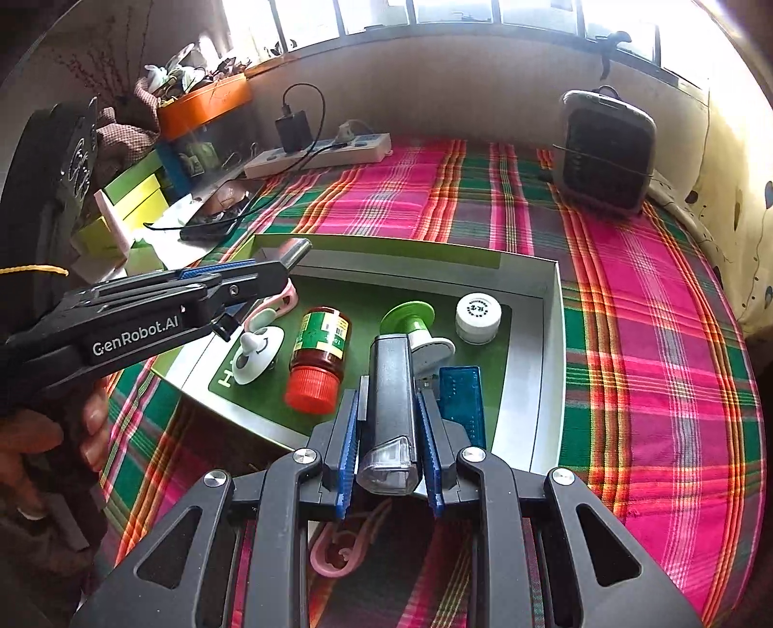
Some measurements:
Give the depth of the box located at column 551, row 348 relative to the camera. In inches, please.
~5.8 in
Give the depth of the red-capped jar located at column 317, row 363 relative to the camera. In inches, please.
~5.9 in
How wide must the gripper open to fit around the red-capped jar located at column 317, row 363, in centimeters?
~2.8 cm
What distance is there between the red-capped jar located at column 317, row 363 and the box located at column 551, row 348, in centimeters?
~12.9 cm
